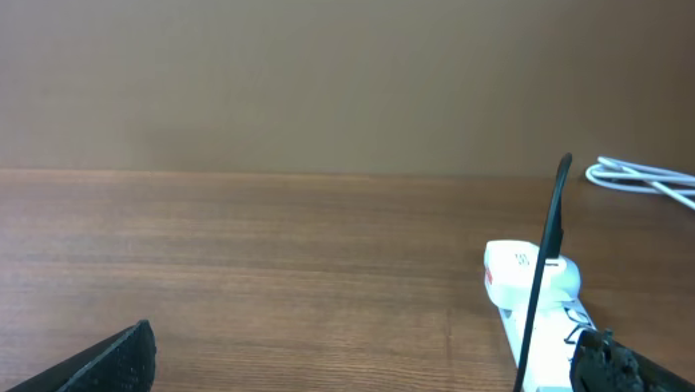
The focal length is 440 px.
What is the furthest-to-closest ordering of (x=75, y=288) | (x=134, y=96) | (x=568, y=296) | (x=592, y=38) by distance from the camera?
(x=134, y=96) > (x=592, y=38) > (x=75, y=288) > (x=568, y=296)

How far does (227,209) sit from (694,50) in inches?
24.94

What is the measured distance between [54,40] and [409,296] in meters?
0.570

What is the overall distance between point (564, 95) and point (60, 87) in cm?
69.7

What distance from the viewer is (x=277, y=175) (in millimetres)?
642

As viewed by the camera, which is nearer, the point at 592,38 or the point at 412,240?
the point at 412,240

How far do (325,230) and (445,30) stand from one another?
298 millimetres

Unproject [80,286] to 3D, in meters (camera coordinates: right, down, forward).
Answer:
(-0.249, 0.085, 0.414)

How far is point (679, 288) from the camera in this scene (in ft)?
1.306

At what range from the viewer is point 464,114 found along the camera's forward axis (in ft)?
1.954

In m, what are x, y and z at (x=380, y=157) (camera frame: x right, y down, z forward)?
(0.049, -0.057, 0.631)

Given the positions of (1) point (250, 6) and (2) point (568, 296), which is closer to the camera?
(2) point (568, 296)

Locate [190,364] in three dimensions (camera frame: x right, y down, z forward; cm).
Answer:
(-11.6, 12.5, 32.7)

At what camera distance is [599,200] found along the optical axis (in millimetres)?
562

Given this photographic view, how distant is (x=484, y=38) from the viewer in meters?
0.548

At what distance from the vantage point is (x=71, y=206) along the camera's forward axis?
1.841 ft

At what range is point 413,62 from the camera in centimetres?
56.8

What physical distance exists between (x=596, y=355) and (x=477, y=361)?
261 millimetres

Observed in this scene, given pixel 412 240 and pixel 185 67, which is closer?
pixel 412 240

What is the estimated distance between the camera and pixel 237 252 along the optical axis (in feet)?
1.513

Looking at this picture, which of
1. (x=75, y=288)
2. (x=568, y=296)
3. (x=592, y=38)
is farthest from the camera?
(x=592, y=38)

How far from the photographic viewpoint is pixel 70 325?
0.367 m

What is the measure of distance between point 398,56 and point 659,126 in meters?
0.380
